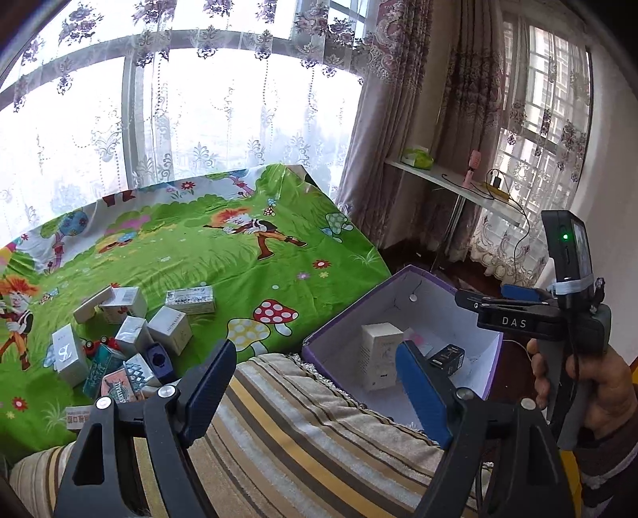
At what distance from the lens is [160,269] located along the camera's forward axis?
1.278ft

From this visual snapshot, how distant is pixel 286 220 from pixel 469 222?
1.43 m

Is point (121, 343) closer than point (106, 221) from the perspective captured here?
Yes

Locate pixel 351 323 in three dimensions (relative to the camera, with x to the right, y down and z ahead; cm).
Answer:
(6.2, 7.9, 40.3)

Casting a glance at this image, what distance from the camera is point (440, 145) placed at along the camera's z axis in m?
1.32

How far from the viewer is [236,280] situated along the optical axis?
1.300 ft

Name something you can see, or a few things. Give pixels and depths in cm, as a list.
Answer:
- striped cushion [303,430]: 15.4 cm
- green cartoon-printed sheet [199,259]: 43.2 cm
- cream carton [379,354]: 34.7 cm
- black carton [448,358]: 39.0 cm

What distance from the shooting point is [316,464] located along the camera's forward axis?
12.5cm

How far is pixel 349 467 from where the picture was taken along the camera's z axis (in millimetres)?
123

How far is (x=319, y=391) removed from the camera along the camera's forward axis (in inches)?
8.20

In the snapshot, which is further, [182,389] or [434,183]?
[434,183]

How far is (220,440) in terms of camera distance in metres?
0.14

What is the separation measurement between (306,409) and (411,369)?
0.12 m

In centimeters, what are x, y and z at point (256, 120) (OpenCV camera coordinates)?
(-20.8, -56.2, 74.3)

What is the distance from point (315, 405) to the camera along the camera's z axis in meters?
0.18

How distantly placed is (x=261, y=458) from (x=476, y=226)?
72.52 inches

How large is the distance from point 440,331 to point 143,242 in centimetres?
69.2

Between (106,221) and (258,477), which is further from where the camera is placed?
(106,221)
